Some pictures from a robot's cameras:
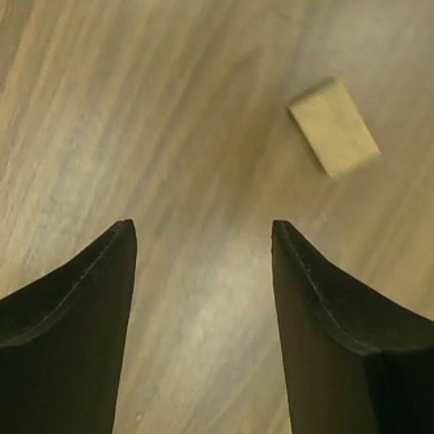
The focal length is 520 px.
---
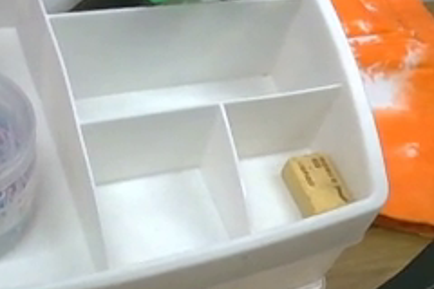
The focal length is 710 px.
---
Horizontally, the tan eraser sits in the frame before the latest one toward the right.
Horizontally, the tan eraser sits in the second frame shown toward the right.
